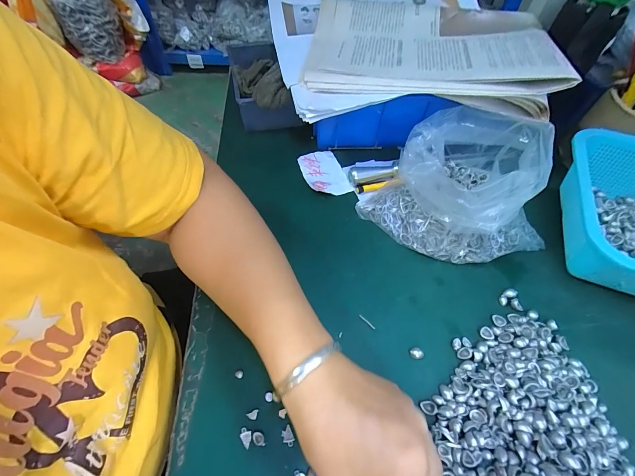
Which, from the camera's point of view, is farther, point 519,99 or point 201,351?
point 519,99

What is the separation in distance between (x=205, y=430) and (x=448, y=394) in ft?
0.65

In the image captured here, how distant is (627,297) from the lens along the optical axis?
0.32m

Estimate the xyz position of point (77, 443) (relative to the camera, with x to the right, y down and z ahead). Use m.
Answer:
(-0.146, 0.125, 0.186)

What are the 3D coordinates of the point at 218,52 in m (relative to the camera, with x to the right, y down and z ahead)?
(-0.663, -1.240, 2.039)

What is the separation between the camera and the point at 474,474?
8.97 inches

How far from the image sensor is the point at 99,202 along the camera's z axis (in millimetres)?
185

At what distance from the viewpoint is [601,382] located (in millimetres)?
275

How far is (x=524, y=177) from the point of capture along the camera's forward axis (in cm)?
27.0

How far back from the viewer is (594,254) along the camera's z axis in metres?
0.28

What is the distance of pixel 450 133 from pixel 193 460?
1.321ft

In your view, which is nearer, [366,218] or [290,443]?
[290,443]

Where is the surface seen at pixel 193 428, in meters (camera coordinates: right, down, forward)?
(-0.097, 0.149, 0.239)

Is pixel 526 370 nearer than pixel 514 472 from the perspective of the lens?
No

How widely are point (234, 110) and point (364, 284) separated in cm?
30.9

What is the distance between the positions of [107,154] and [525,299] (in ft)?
1.23

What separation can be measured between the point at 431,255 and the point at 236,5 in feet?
7.84

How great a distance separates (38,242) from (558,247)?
45.8 cm

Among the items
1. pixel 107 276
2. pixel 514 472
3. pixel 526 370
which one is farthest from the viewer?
pixel 526 370

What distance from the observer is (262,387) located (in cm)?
25.5

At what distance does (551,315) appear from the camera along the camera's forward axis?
30.2 centimetres

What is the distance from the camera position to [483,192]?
26.5 cm

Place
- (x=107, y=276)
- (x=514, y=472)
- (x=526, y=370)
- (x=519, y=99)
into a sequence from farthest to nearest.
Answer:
(x=519, y=99) > (x=526, y=370) > (x=514, y=472) > (x=107, y=276)
